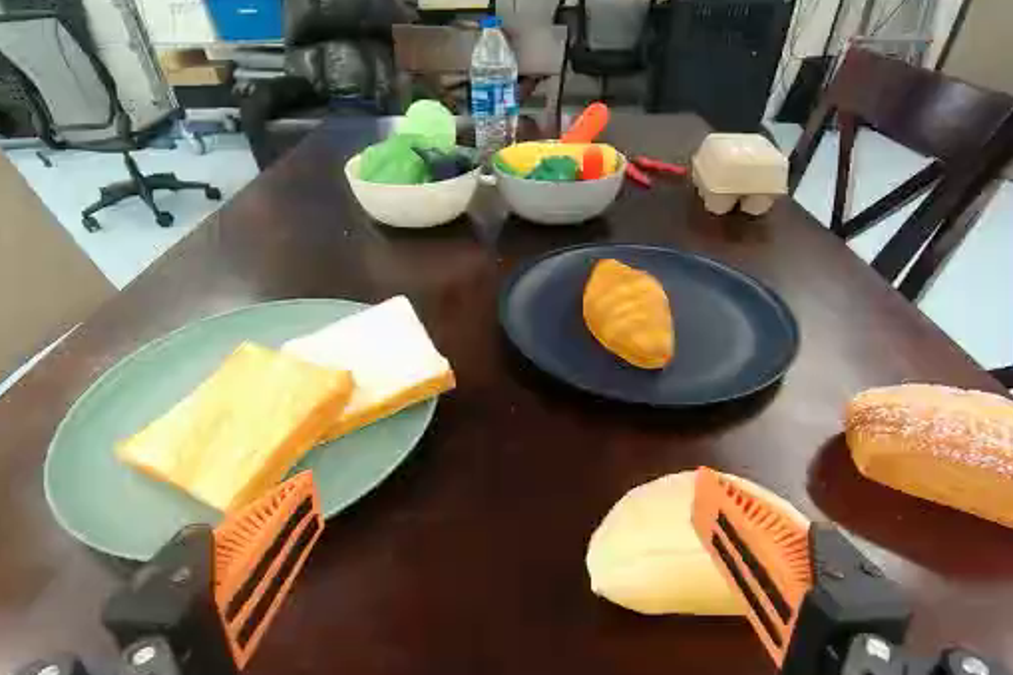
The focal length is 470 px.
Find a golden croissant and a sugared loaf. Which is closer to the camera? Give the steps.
Golden croissant: at (625, 315), depth ~ 38.0 cm
Sugared loaf: at (976, 458), depth ~ 25.5 cm
Depths: 25.5 < 38.0
Answer: sugared loaf
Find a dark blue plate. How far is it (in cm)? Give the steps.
Position in the image: (765, 353)
Opposite edges: (500, 310), (799, 343)
Span in pixels = sqrt((799 - 500)**2 + (343 - 310)**2) = 301 px
True span ~ 24.9 cm
Distance = focal length * true span / span in pixels = 470 * 24.9 / 301 = 38.9 cm
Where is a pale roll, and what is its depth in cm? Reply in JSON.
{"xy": [647, 556], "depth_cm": 21.2}
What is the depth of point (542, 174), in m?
0.55
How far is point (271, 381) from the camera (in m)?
0.32
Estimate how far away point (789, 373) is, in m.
0.38
